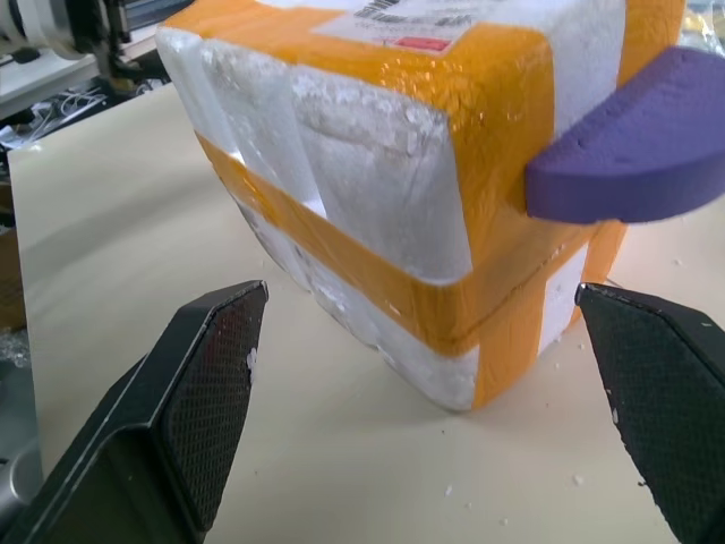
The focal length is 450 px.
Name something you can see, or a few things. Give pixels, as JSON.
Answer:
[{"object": "purple handle", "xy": [634, 142]}]

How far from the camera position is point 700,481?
6.4 centimetres

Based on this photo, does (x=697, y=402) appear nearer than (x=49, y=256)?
Yes

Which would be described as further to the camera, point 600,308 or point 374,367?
point 374,367

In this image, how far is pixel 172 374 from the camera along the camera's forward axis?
63 millimetres

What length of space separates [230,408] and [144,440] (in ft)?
0.076

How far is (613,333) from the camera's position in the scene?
0.089 meters

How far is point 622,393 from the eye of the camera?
0.278 feet

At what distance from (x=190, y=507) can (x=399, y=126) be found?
84mm

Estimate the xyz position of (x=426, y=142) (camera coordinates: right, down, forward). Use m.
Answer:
(0.015, -0.029, 0.099)

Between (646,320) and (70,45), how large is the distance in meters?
0.412

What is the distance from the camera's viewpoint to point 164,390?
0.198ft

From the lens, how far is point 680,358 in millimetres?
69

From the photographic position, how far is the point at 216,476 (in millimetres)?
73

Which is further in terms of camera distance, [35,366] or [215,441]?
[35,366]

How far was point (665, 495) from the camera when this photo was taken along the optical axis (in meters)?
0.071

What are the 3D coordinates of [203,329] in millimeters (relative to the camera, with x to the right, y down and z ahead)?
(-25, 9, 73)
